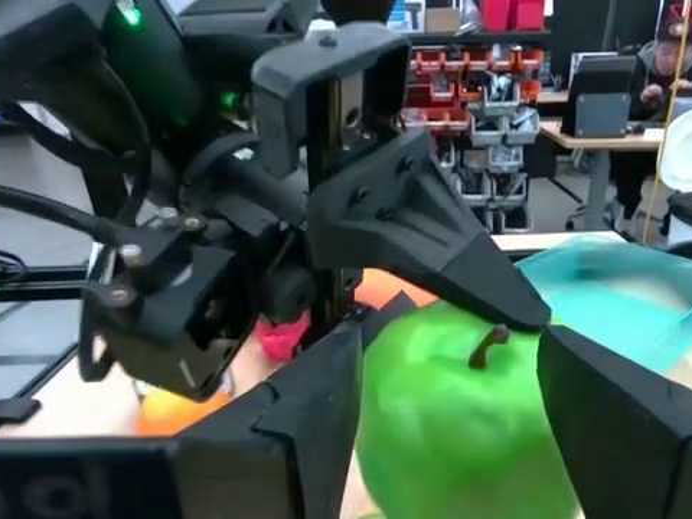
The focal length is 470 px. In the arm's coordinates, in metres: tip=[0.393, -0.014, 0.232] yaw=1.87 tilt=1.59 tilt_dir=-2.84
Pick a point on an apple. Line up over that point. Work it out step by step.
Apple: pixel (460, 411)
Going straight down, the gripper lands at: (447, 459)
Offset right in the image ≈ 0.004 m
Offset up in the image ≈ 0.006 m
Image right, in the arm's axes = (cos(yaw), sin(yaw)) = (cos(1.87), sin(1.87)) = (-0.295, 0.956)
Image up, in the arm's axes = (-sin(yaw), cos(yaw)) = (-0.956, -0.295)
Move = offset right × image right + offset up × image up = 0.004 × (-0.295, 0.956) + 0.006 × (-0.956, -0.295) = (-0.007, 0.002) m
Target = tip + move = (0.393, -0.014) + (-0.007, 0.002) = (0.386, -0.012) m
Length of the move = √((-0.007)² + 0.002²) = 0.007 m
Lined up before moving (within 0.02 m)? 0.007 < 0.02, so yes
